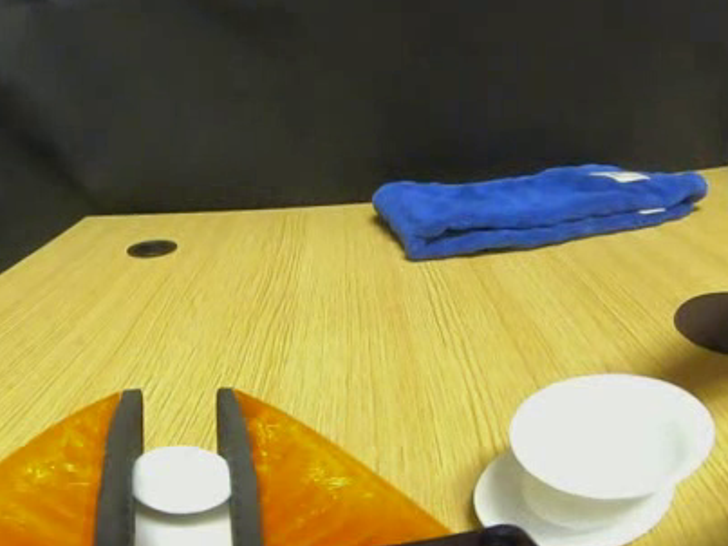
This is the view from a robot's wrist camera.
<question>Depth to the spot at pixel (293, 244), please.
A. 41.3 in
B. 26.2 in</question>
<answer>B</answer>
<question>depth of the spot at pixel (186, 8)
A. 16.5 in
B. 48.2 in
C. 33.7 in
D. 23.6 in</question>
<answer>D</answer>
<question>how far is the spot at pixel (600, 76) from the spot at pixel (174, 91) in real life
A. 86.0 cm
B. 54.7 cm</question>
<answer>B</answer>
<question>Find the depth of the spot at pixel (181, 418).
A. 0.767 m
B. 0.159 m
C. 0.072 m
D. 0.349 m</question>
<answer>D</answer>
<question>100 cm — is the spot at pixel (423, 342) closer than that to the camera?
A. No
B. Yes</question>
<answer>B</answer>
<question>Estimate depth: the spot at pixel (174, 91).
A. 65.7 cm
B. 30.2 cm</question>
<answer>A</answer>
